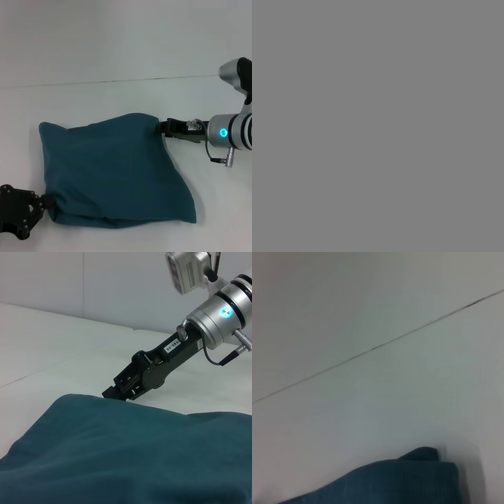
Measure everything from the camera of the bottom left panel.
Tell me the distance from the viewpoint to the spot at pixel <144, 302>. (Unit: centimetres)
90.3 centimetres

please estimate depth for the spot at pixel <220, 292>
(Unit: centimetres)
42.7 centimetres

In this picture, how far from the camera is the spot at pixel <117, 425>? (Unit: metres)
0.404 metres

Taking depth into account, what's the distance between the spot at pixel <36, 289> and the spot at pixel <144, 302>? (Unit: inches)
15.1 inches

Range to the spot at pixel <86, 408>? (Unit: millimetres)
440 millimetres

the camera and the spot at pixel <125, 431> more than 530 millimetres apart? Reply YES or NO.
NO

